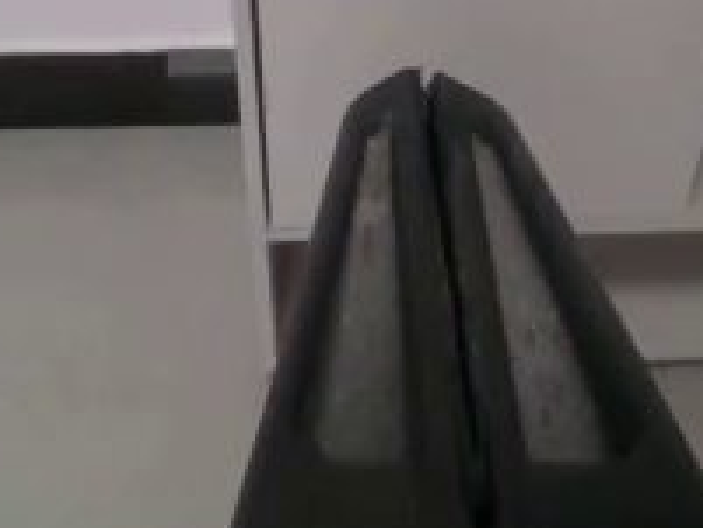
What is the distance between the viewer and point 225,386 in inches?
33.07

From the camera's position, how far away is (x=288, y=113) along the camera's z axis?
654mm

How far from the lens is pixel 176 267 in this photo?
0.906 metres

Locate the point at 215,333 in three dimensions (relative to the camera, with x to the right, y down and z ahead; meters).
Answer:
(-0.105, 0.052, 0.867)

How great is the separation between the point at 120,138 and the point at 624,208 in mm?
463

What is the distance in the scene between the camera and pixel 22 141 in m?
0.985

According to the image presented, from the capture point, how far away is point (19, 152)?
0.976 metres

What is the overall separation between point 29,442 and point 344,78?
0.362 m

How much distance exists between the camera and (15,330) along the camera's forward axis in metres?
0.865

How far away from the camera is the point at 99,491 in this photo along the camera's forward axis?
0.785 meters

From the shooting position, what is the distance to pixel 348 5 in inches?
23.73

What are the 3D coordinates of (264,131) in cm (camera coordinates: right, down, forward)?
(-5.2, -7.8, 65.8)

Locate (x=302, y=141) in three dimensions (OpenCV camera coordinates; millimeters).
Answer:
(-30, -73, 668)

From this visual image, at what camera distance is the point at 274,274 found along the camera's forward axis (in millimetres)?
751
